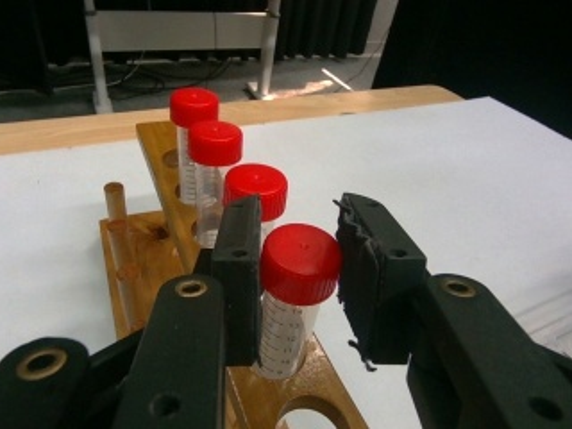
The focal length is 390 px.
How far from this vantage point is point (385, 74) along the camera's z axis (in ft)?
5.089

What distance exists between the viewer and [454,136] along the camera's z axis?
0.491m

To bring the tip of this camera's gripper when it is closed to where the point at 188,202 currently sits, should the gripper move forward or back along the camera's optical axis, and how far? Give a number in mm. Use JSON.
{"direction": "forward", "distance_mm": 68}

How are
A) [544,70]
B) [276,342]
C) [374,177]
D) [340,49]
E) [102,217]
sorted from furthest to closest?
[340,49], [544,70], [374,177], [102,217], [276,342]

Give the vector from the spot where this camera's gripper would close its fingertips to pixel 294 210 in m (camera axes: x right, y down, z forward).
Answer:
(0.003, -0.011, 0.215)

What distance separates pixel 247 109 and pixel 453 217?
0.284m

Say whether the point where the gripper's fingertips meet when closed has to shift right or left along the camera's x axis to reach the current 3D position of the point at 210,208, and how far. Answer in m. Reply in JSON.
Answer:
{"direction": "left", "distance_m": 0.035}

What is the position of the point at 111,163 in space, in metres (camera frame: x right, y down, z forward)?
(-0.155, -0.045, 0.336)

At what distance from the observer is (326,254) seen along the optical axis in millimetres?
92

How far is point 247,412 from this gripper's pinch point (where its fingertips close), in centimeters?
5.4

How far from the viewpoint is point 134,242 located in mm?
250

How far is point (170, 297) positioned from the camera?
6.7 centimetres

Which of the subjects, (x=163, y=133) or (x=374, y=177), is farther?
(x=374, y=177)

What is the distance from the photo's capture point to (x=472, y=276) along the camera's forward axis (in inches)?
11.98

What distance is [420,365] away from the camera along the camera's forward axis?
0.074 meters

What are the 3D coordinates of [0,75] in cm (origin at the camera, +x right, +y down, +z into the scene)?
(-113.2, -55.0, 146.8)

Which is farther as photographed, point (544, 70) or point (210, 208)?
point (544, 70)

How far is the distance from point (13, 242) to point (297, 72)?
2.185 metres

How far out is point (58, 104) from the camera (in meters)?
1.605

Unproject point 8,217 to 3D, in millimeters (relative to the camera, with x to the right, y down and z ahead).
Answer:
(-201, 2, 268)

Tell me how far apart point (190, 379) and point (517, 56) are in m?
1.403

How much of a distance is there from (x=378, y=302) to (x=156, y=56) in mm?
2263

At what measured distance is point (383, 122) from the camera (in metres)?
0.492

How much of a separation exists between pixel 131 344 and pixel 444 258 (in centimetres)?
28.9

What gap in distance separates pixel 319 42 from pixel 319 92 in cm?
49.8

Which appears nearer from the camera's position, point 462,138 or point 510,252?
point 510,252

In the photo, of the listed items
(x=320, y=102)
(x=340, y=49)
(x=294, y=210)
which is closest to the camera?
(x=294, y=210)
